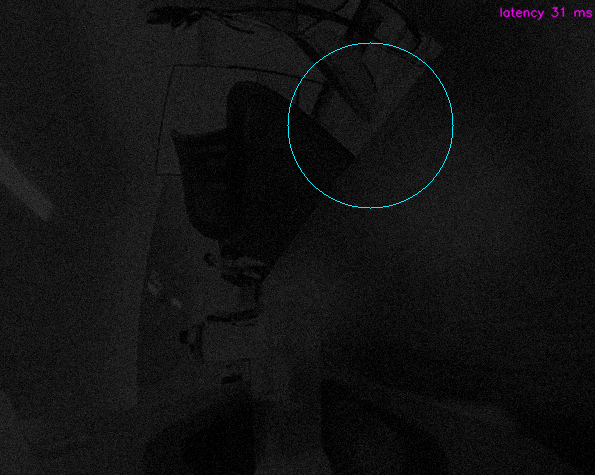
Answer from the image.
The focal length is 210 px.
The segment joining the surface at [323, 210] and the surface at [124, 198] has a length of 3.75 m.
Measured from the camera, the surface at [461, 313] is 0.08 m away.
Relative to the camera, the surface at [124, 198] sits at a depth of 2.83 m.
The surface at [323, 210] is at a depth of 0.24 m.
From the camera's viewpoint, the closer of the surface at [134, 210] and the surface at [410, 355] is the surface at [410, 355].
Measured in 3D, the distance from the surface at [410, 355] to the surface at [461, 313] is 0.04 m.
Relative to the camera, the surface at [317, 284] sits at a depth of 0.24 m.
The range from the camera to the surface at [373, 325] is 0.13 m.
